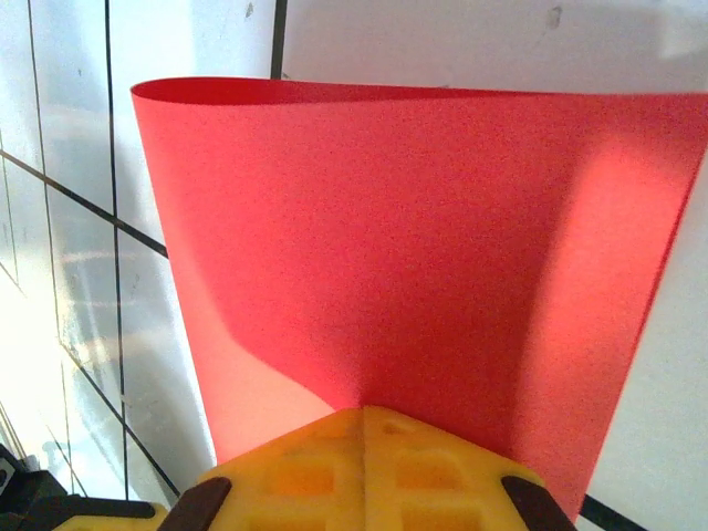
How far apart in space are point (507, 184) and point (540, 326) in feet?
0.069

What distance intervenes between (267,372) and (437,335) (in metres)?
0.050

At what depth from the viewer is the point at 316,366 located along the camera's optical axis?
9.4 centimetres

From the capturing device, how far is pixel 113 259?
186mm

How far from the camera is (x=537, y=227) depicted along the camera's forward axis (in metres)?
0.060

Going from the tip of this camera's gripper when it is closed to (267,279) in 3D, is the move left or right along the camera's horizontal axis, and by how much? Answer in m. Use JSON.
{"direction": "left", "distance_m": 0.021}

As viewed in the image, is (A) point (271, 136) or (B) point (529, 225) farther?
(A) point (271, 136)

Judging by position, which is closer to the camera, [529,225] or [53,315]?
[529,225]

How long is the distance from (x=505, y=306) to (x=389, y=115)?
1.34 inches

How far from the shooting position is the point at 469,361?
2.82 inches

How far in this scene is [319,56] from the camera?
89mm

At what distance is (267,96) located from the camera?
93mm

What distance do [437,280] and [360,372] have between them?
0.027 meters

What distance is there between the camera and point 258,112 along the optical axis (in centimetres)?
8.2

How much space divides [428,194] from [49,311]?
11.72 inches

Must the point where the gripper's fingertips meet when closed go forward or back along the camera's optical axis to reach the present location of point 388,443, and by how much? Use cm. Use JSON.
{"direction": "back", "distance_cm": 1.9}

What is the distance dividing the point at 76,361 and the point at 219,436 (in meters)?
0.167

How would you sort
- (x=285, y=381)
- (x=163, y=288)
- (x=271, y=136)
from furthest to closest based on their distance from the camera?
(x=163, y=288) → (x=285, y=381) → (x=271, y=136)

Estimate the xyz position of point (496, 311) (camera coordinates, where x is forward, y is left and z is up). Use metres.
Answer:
(0.067, -0.022, -0.006)

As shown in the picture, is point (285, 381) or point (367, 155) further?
point (285, 381)

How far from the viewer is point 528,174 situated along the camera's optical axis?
2.30 inches

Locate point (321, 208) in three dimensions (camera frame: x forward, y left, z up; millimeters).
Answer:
(81, 6, 11)

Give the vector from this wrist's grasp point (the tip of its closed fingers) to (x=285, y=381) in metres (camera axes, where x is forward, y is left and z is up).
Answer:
(0.010, 0.018, 0.008)

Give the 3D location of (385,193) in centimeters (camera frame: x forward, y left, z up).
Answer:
(7.2, -0.5, 1.3)

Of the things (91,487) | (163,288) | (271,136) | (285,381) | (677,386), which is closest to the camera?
(677,386)

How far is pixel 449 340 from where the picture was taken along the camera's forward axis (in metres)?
0.073

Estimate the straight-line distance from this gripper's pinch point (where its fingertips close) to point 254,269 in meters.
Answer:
0.042
